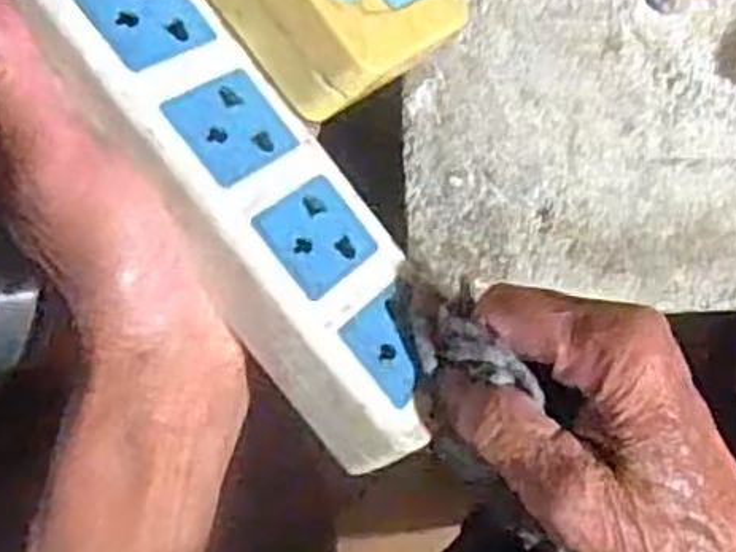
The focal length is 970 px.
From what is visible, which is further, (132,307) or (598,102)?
(598,102)

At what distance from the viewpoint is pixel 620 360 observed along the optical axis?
263mm

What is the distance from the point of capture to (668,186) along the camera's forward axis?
16.00 inches

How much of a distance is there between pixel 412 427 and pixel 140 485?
0.078 metres

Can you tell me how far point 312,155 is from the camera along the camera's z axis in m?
0.313

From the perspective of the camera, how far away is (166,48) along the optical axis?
297mm

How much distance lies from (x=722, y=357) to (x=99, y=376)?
0.868 metres

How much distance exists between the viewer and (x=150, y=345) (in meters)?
0.286

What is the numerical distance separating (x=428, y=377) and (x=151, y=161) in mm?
102

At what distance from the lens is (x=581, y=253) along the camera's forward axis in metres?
0.411

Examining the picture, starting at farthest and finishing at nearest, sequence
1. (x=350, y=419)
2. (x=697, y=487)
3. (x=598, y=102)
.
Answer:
(x=598, y=102) > (x=350, y=419) > (x=697, y=487)

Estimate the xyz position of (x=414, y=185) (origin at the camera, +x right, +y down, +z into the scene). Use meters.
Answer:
(0.021, -0.039, 0.416)

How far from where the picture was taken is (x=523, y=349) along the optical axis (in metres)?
0.280

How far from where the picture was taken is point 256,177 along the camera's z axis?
297mm

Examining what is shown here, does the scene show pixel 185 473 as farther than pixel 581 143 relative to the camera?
No

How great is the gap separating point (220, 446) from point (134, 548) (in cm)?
3.6

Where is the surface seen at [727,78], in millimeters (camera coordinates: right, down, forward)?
(158, -87, 404)

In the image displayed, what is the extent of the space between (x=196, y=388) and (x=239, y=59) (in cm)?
10.1

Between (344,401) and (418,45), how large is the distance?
0.117 metres

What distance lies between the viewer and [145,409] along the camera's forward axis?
29.2cm

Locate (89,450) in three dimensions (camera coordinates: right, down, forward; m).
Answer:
(-0.075, 0.048, 0.292)

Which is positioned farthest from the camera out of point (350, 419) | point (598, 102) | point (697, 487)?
point (598, 102)
